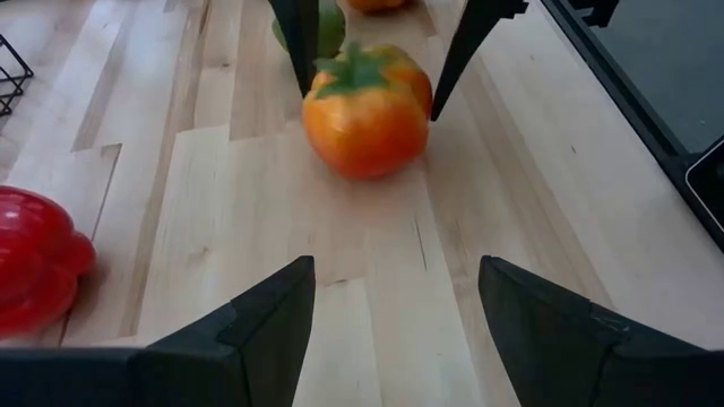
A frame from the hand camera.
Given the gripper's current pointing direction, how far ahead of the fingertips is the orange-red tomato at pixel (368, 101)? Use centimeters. About 10.7 centimeters along the axis.
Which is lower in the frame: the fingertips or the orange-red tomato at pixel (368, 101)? In the frame, the fingertips appear lower than the orange-red tomato at pixel (368, 101).
